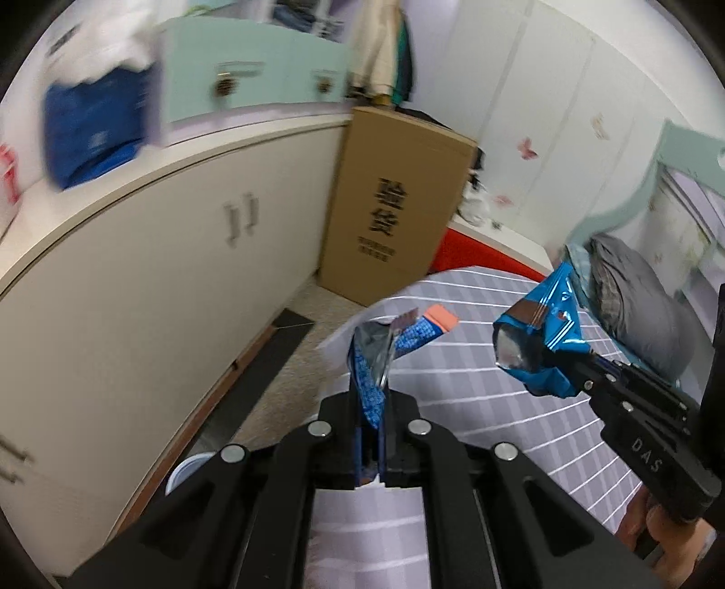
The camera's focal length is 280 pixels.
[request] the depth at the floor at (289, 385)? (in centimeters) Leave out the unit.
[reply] 94.6
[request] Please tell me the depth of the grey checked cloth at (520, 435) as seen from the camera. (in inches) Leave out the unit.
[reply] 8.8
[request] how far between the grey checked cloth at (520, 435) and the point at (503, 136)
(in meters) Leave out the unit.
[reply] 1.528
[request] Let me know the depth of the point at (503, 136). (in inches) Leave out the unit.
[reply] 46.0
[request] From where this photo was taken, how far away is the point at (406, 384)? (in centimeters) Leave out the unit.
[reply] 24.3
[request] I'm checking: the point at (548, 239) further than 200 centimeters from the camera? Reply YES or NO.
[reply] NO
